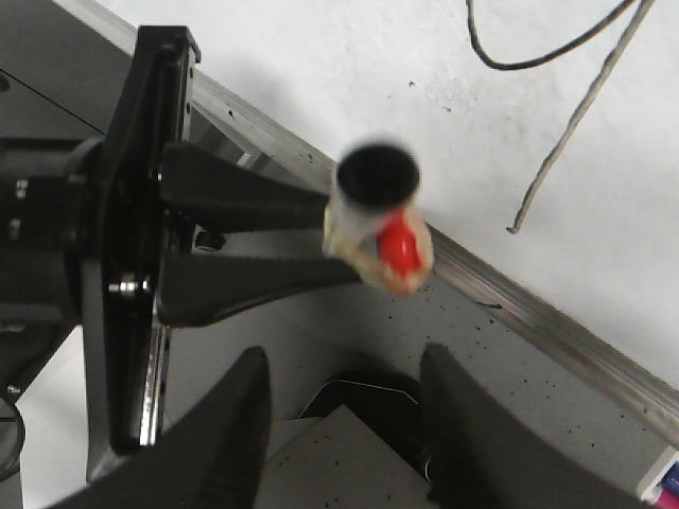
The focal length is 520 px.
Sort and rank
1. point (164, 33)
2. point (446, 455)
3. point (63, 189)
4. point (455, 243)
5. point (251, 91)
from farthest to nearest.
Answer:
point (251, 91) → point (455, 243) → point (164, 33) → point (63, 189) → point (446, 455)

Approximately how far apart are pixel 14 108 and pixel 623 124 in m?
1.037

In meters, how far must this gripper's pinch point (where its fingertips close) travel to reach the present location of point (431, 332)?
1.023

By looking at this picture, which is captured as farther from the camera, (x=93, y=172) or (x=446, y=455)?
(x=93, y=172)

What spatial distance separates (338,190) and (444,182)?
13.0 cm

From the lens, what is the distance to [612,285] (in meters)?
0.185

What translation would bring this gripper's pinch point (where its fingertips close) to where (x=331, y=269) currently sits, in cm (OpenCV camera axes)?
(-0.5, -2.3, 5.2)

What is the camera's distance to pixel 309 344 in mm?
1224

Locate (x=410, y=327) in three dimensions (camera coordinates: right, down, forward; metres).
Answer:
(0.145, 0.183, 1.136)

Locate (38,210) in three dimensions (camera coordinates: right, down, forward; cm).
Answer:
(-8.7, -0.9, 14.9)

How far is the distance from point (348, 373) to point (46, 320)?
1041mm

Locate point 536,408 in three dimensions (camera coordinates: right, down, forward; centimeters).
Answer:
(34.0, 29.2, 92.4)

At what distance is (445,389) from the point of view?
0.293 ft

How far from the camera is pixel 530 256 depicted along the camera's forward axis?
20.2 centimetres

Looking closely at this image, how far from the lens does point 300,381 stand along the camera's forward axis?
1210 millimetres

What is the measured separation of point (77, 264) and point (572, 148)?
160mm

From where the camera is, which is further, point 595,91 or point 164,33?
point 164,33

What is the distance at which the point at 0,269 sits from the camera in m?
0.152

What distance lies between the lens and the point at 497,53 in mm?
179

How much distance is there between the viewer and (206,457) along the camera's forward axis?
0.235ft

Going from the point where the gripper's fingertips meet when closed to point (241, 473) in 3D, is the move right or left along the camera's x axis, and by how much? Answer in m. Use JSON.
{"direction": "left", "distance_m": 0.018}

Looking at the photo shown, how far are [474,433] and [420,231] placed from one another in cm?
6.7

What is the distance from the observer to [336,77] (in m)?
0.231

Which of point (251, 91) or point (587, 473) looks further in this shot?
point (251, 91)

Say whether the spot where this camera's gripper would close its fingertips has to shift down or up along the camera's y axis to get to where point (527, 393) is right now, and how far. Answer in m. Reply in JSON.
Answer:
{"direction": "down", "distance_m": 0.237}

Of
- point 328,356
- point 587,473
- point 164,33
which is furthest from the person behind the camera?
point 328,356

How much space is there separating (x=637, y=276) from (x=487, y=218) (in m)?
0.056
